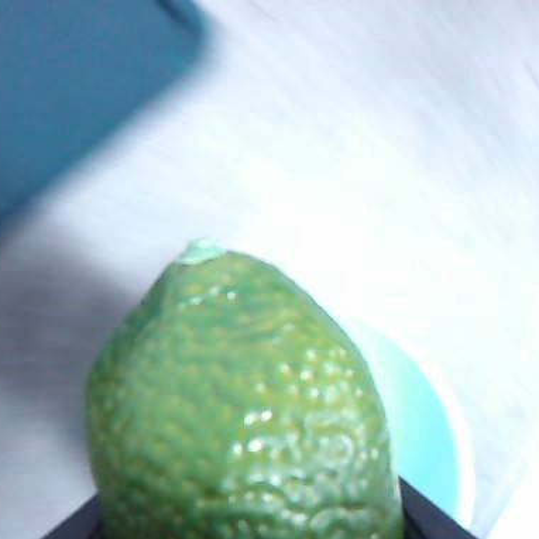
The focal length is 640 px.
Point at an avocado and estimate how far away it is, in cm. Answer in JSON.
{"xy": [247, 481], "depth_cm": 7.8}
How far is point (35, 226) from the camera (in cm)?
26.9
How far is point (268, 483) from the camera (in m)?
0.08
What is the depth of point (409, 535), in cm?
9.8
